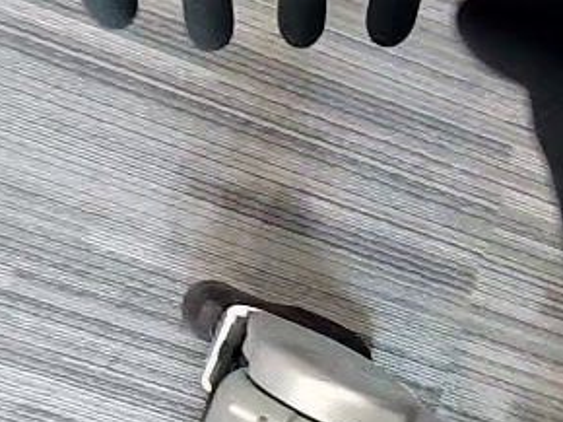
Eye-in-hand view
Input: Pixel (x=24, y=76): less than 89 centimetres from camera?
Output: yes
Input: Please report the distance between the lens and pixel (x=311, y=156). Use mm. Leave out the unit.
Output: 613
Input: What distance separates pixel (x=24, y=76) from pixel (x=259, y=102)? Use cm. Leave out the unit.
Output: 22.5
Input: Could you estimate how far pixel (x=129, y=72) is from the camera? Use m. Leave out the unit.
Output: 0.602
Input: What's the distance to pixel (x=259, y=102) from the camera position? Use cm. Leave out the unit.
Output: 61.2
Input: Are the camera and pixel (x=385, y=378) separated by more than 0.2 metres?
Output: yes
